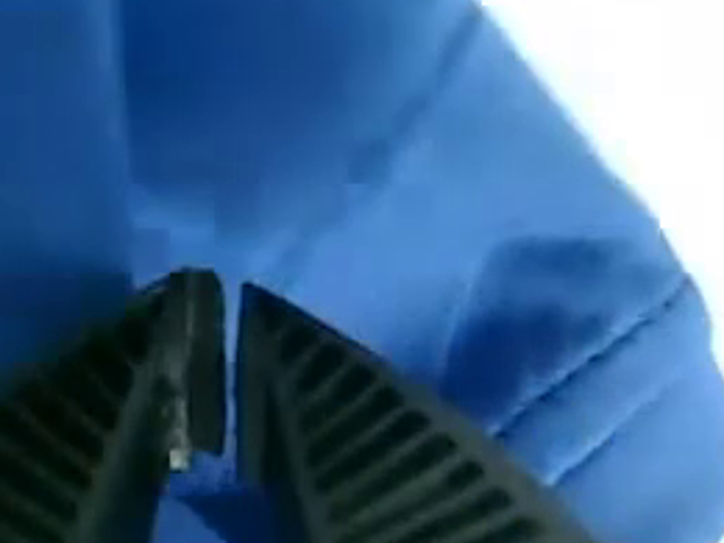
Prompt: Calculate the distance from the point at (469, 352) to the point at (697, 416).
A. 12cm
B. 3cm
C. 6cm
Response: B

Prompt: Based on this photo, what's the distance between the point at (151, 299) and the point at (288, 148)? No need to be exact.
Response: 2cm

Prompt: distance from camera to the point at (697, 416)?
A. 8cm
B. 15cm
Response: B

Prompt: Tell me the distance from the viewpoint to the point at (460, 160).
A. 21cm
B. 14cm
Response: B

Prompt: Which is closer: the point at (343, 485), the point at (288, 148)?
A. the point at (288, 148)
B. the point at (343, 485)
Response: B

